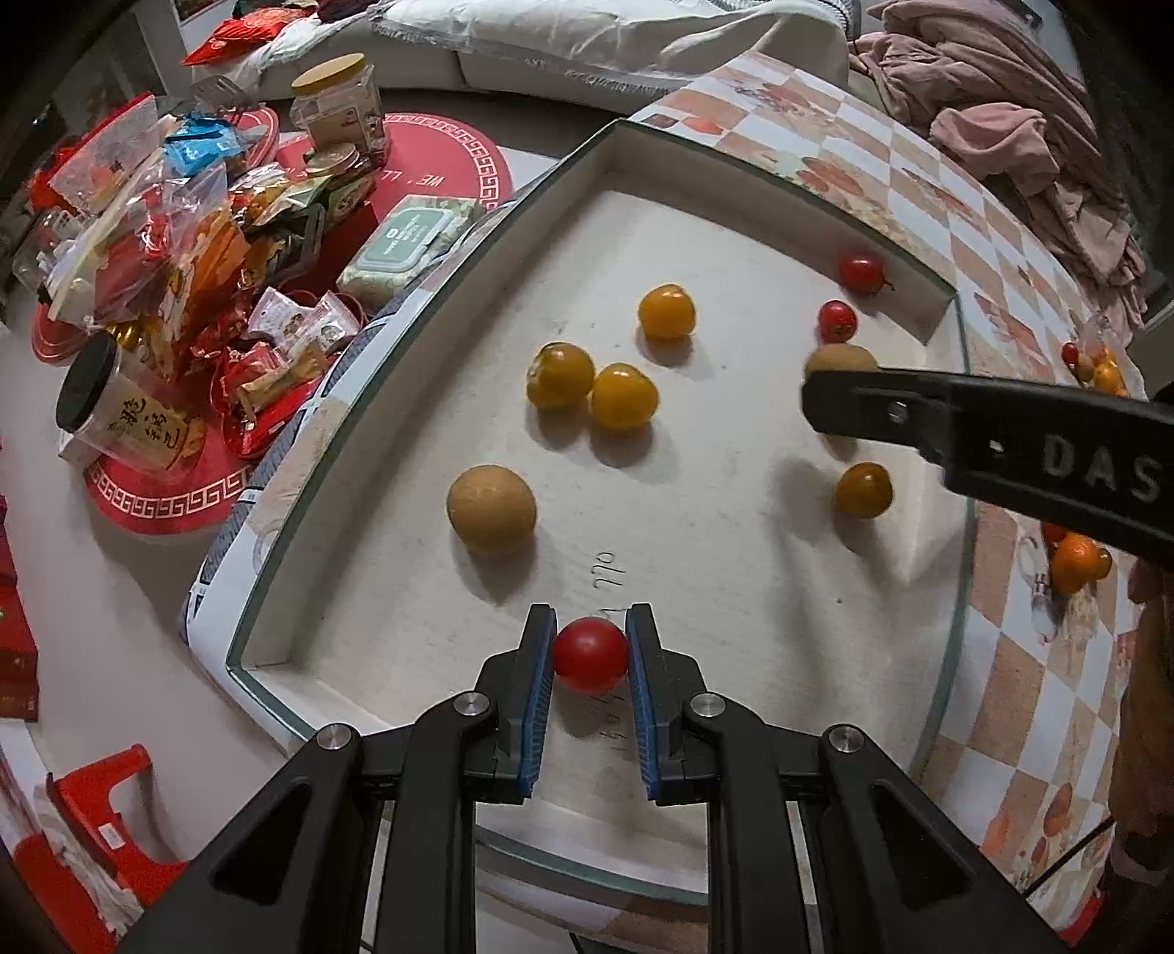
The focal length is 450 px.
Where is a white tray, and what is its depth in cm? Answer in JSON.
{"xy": [813, 617], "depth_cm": 14.3}
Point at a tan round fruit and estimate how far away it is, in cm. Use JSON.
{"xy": [491, 505], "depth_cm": 12.1}
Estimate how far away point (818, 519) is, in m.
0.153
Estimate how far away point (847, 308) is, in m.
0.167
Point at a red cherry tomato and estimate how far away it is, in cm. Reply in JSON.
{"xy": [588, 650], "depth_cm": 10.8}
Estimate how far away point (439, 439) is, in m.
0.150
